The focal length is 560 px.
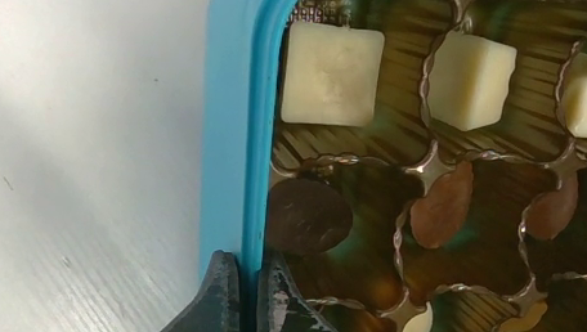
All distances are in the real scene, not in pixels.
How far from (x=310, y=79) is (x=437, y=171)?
0.179 ft

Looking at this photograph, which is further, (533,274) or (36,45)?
(36,45)

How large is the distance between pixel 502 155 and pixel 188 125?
5.40 inches

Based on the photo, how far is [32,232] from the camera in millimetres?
240

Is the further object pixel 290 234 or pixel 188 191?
pixel 188 191

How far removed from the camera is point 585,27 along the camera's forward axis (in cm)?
16.3

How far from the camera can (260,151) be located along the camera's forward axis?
11.8 centimetres

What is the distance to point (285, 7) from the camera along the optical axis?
0.362 ft

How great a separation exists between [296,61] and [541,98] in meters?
0.079

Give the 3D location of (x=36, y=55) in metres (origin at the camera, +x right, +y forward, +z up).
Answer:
(-0.115, 0.243, 0.049)

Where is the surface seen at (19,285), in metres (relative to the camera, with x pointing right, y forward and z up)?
(-0.122, 0.239, -0.053)

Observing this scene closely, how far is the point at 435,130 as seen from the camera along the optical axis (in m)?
0.175

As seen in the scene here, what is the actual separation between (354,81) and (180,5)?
0.132 meters

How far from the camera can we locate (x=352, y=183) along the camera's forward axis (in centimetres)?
17.4

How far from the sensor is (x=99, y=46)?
0.814ft

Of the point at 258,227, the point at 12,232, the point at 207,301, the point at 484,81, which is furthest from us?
the point at 12,232

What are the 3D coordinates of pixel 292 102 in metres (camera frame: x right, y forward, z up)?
(0.000, 0.150, 0.017)

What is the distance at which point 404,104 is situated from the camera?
16.9cm

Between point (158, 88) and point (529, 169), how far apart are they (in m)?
0.158

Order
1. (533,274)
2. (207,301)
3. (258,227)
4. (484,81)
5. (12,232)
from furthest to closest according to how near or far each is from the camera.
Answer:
1. (12,232)
2. (533,274)
3. (484,81)
4. (258,227)
5. (207,301)

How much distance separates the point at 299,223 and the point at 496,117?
67mm

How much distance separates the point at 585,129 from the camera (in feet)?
0.563

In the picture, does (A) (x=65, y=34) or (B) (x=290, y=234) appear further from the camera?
(A) (x=65, y=34)
